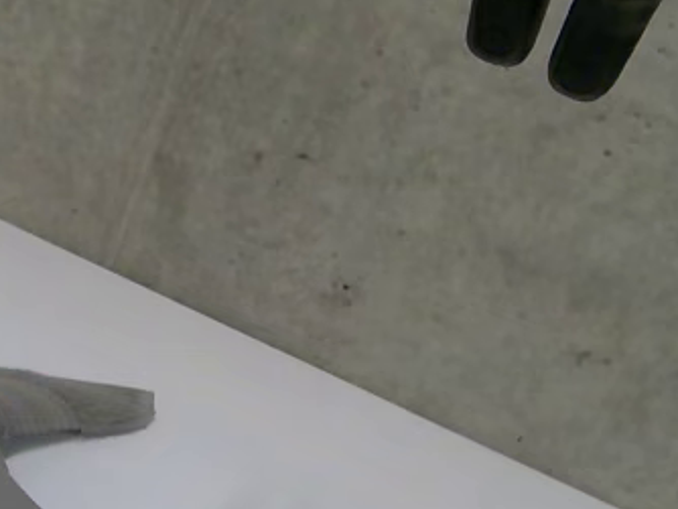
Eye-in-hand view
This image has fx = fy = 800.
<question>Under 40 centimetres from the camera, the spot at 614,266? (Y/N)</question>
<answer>N</answer>
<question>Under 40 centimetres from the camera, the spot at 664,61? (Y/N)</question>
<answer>N</answer>
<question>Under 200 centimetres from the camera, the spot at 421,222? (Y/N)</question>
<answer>Y</answer>
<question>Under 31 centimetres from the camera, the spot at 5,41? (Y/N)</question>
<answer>N</answer>
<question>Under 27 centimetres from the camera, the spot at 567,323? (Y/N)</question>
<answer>N</answer>
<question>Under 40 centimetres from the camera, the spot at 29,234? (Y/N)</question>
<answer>N</answer>
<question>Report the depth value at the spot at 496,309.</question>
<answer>67.4 centimetres</answer>
